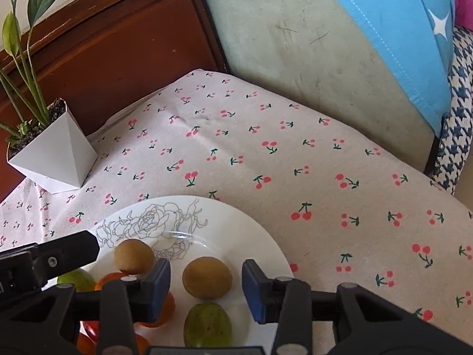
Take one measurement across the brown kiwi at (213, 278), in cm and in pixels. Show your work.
Real span ≈ 3.0 cm
Endpoints: (182, 278), (231, 278)
Span in the image = 231 - 182 = 49 px
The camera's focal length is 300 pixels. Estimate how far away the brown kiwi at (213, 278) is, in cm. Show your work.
Distance from the camera = focal length · real span / span in the image = 300 · 3.0 / 49 = 18.4 cm
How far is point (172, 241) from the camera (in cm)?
22.0
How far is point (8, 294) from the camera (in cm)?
9.2
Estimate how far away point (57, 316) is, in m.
0.067
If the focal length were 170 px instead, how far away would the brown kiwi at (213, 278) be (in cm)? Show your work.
Distance from the camera = focal length · real span / span in the image = 170 · 3.0 / 49 = 10.4 cm
